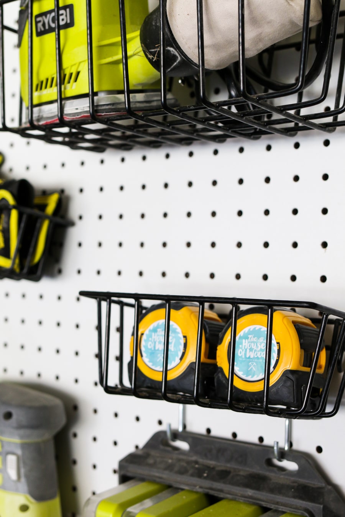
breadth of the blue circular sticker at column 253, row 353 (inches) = 1.5
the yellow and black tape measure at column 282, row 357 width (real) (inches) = 3.0
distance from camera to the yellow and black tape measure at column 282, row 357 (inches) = 22.5
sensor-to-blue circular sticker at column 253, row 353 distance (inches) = 23.2
